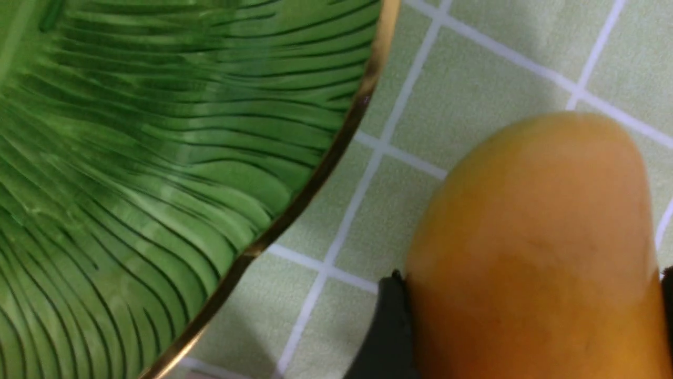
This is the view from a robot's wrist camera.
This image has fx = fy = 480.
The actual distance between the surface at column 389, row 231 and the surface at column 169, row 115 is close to seven centimetres.
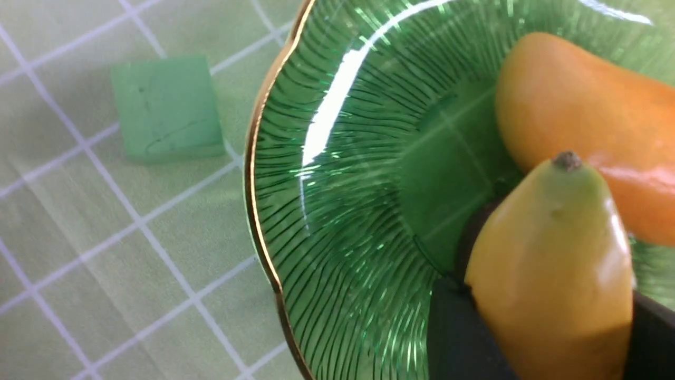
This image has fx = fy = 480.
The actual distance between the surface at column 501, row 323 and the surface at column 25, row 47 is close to twenty-three centimetres.
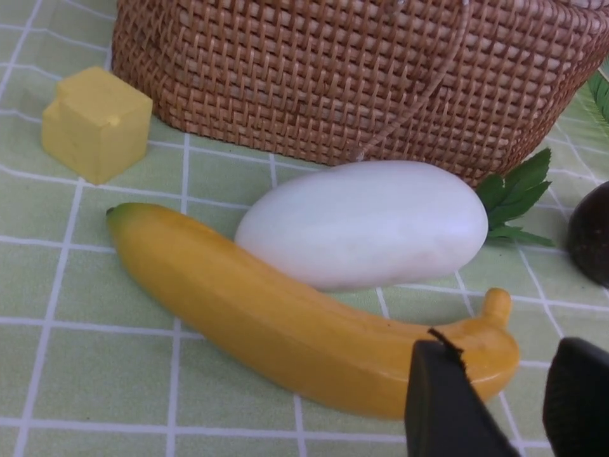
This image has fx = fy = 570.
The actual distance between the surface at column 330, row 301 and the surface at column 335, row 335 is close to two centimetres.
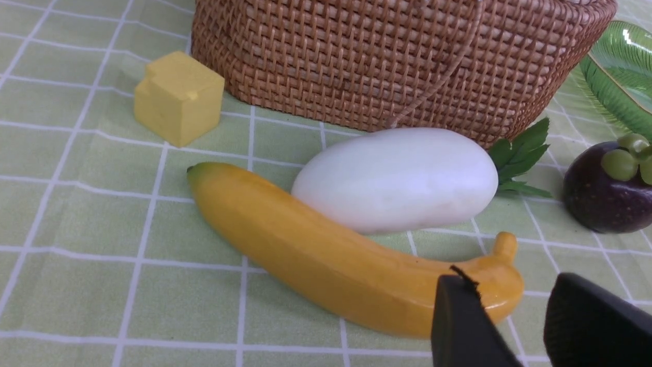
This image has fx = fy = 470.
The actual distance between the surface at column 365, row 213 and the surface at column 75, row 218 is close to fifteen centimetres.
